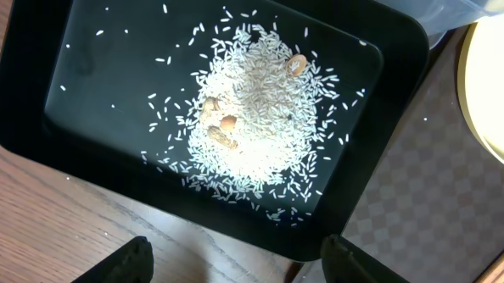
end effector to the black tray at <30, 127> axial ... 13.8 centimeters.
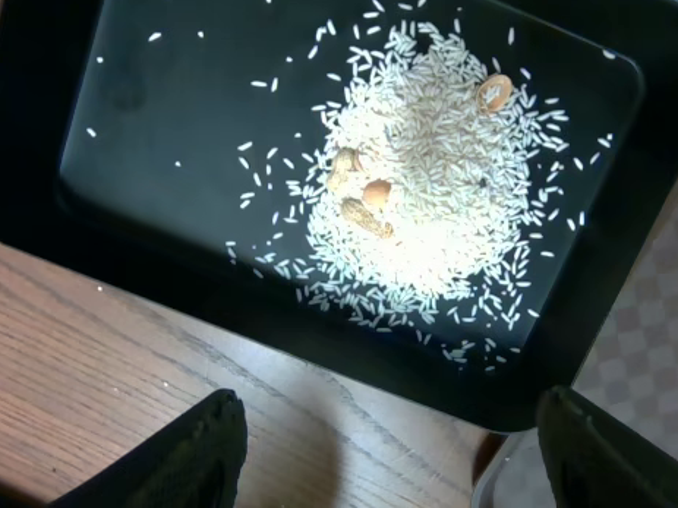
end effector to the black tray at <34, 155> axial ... 14.2 centimeters.
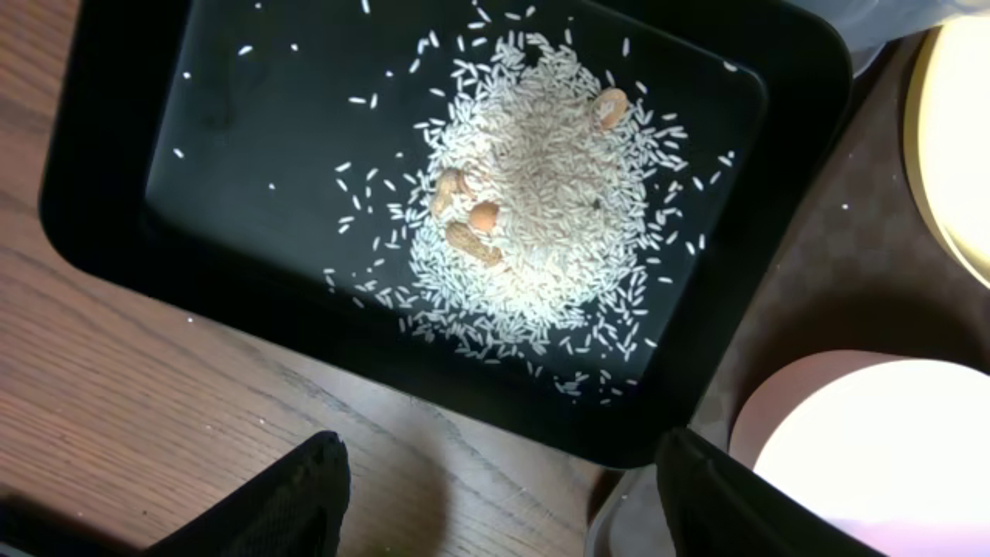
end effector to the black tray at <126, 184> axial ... 14.4 centimeters.
